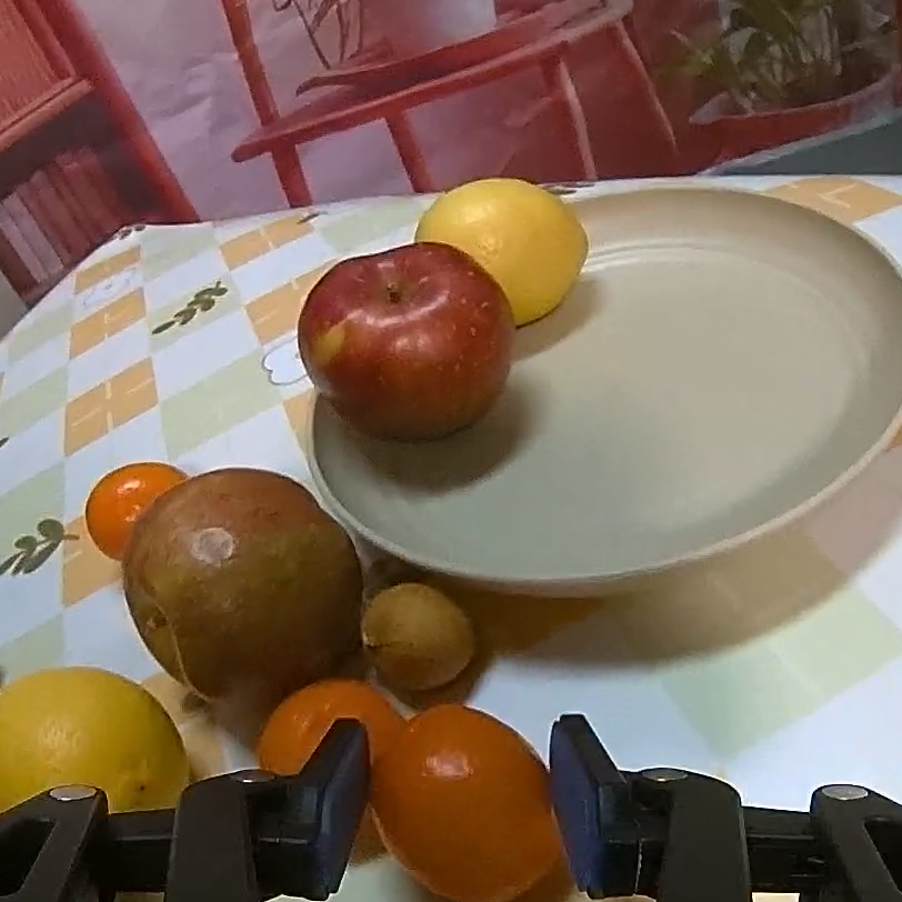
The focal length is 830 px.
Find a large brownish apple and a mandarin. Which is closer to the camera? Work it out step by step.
Large brownish apple: at (242, 584), depth ≈ 19.6 cm
Mandarin: at (467, 808), depth ≈ 13.8 cm
Comparison: 13.8 < 19.6
Answer: mandarin
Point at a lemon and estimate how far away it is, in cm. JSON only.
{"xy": [508, 243], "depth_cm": 27.0}
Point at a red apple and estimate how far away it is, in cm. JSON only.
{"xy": [406, 340], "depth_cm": 23.5}
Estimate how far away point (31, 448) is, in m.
0.395
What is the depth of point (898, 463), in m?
0.213
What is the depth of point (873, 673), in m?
0.176
